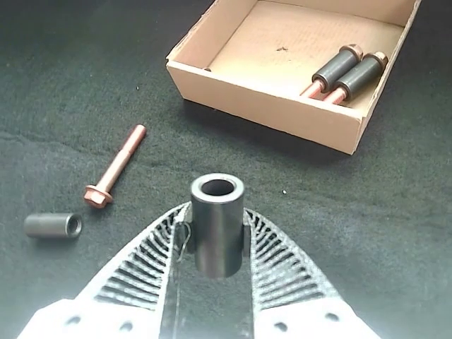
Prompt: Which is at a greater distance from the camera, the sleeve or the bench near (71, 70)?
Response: bench

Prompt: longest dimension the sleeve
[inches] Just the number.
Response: 1.6

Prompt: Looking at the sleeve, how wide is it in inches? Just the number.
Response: 0.8

